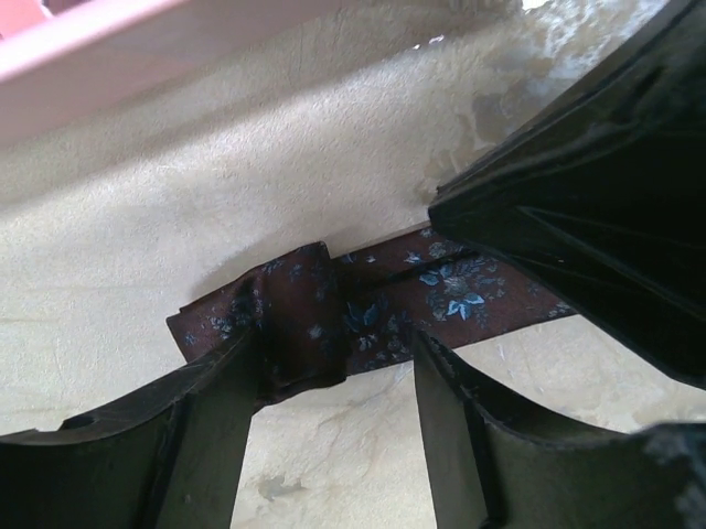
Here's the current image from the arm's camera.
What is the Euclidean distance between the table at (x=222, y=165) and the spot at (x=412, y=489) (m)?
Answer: 0.17
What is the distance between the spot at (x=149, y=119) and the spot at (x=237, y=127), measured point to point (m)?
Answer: 0.03
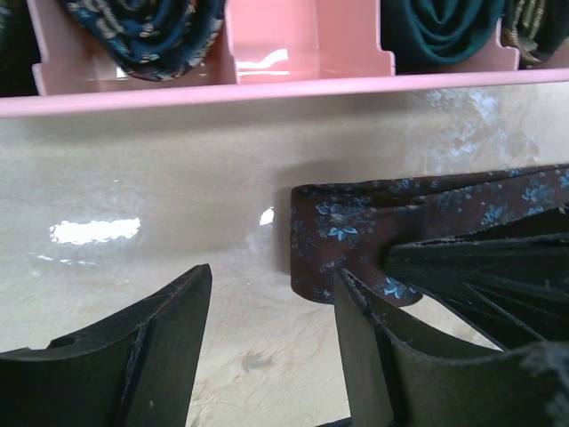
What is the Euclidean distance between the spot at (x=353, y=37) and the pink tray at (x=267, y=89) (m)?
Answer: 0.06
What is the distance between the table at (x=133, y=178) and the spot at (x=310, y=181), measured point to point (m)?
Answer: 0.10
